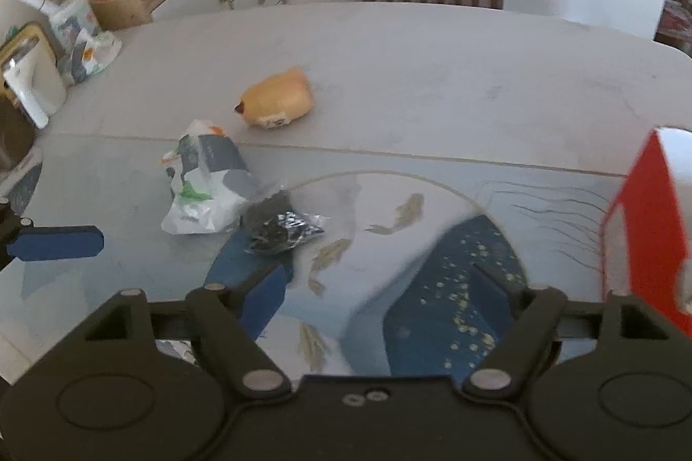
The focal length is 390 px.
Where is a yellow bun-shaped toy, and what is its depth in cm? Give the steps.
Location: (278, 99)
Opposite edges: (263, 79), (287, 125)
Span in pixels = sqrt((287 - 263)^2 + (125 - 79)^2) = 52 px
Real span ≈ 5.1 cm
Distance = focal length * real span / span in pixels = 390 * 5.1 / 52 = 38.2 cm
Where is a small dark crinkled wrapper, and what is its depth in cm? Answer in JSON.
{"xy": [280, 226], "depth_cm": 27.8}
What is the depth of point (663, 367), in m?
0.05
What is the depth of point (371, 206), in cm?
31.1
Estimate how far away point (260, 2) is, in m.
1.07
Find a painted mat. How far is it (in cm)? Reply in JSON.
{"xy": [438, 239], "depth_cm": 28.6}
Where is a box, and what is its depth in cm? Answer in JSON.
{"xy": [651, 234], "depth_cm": 18.0}
